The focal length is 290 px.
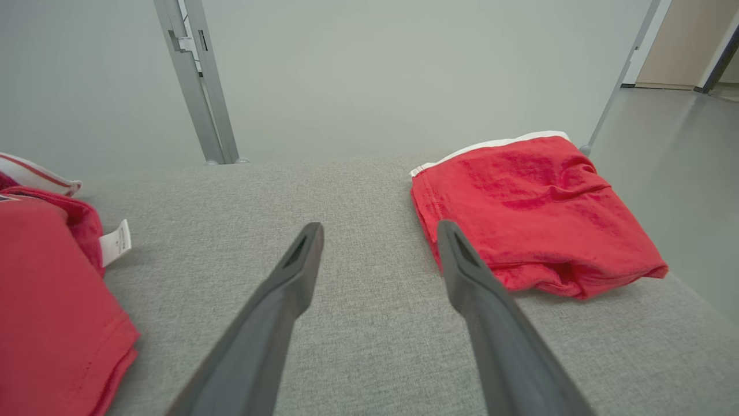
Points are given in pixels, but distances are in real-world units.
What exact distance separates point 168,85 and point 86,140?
0.23 meters

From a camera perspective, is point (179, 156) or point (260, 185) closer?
point (260, 185)

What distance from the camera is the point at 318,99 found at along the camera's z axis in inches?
24.74

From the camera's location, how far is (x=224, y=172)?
1.183 feet

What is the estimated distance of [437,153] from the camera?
44.1 centimetres

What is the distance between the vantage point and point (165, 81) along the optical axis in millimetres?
560

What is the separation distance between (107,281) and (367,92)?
1.861 ft

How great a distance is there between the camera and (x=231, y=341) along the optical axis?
62mm

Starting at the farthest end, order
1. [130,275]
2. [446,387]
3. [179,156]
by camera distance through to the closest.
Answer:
[179,156]
[130,275]
[446,387]

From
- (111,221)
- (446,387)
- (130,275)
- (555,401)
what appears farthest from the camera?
(111,221)

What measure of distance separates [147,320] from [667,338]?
1.171 feet

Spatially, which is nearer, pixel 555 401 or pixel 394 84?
pixel 555 401

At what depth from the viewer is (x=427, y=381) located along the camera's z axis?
16.1 cm

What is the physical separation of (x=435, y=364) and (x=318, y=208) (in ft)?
0.57

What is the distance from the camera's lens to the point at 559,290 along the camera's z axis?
0.20 m

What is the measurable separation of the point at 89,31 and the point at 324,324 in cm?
69.0

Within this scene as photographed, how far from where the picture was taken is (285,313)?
2.90 inches

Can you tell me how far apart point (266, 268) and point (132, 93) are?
1.932 feet

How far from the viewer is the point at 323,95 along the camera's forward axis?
2.058ft

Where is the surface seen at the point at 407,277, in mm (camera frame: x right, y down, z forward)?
(31, 56, 219)

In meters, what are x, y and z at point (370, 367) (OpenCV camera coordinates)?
(0.002, 0.095, 0.165)

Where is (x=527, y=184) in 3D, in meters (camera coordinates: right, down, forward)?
(0.151, -0.019, 0.264)

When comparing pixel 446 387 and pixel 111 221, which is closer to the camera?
pixel 446 387
